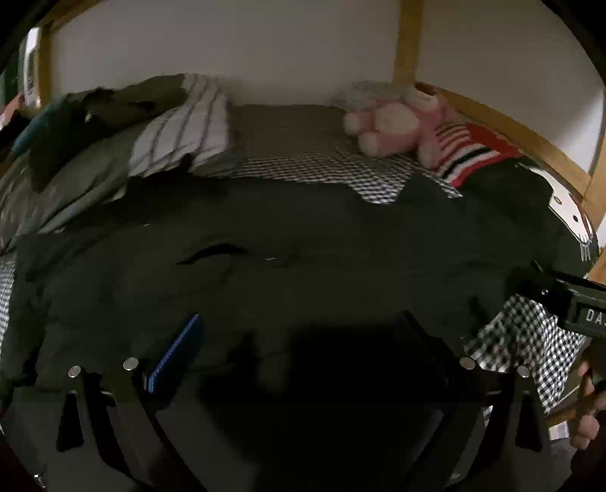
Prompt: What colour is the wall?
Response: White or light grey

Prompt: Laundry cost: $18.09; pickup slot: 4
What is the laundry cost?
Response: The laundry cost is $18.09.

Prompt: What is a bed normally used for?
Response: A bed is normally used for sleeping or resting.

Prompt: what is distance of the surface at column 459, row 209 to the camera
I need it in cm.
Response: 32.4 centimeters

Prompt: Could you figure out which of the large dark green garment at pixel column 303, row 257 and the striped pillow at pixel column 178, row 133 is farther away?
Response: The striped pillow

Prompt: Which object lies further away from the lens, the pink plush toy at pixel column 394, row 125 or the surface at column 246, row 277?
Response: The pink plush toy at pixel column 394, row 125

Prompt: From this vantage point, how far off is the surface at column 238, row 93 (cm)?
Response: 85.0 centimeters

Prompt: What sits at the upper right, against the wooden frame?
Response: It is a plush toy.

